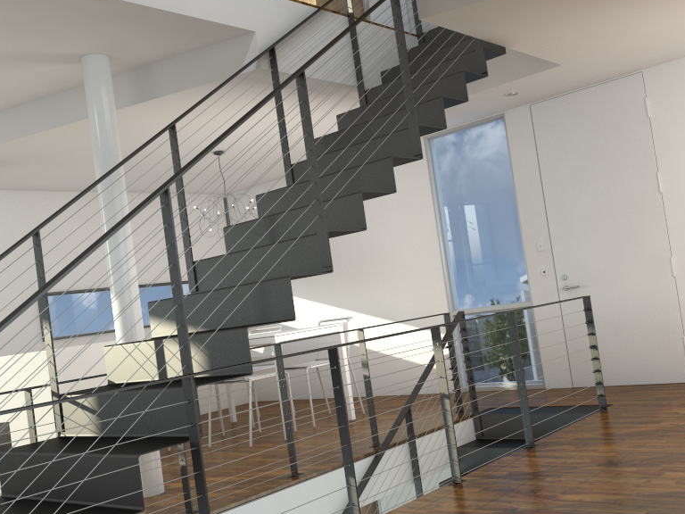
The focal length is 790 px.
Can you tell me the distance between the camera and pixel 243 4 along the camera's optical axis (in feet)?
14.1

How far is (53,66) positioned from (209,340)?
2.36 meters

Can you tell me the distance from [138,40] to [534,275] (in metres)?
3.41

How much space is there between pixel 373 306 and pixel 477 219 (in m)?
1.32

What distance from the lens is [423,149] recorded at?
674 centimetres

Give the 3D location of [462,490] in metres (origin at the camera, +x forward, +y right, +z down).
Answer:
(3.37, 0.52, 1.00)

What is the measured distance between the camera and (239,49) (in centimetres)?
440

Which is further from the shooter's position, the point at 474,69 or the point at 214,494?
the point at 474,69

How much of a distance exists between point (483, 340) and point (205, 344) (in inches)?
157

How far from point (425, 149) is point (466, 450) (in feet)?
8.91

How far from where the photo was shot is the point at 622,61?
517 centimetres

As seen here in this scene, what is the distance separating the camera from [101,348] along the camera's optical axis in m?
5.04

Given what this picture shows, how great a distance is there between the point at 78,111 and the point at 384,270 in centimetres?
311

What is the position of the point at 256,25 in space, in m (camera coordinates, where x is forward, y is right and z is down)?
(4.36, -0.47, -1.26)

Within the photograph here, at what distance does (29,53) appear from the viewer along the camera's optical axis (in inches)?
167

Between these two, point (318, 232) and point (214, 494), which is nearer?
point (318, 232)

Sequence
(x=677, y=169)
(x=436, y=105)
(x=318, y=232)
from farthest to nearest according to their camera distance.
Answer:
(x=677, y=169)
(x=436, y=105)
(x=318, y=232)

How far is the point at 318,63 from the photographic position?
4701 mm

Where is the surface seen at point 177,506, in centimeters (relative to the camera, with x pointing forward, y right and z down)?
(390, -80, 122)

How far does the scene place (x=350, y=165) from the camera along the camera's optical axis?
4.05 metres

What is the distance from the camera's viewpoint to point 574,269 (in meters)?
5.86

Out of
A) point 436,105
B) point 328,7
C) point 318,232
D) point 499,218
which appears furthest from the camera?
point 499,218
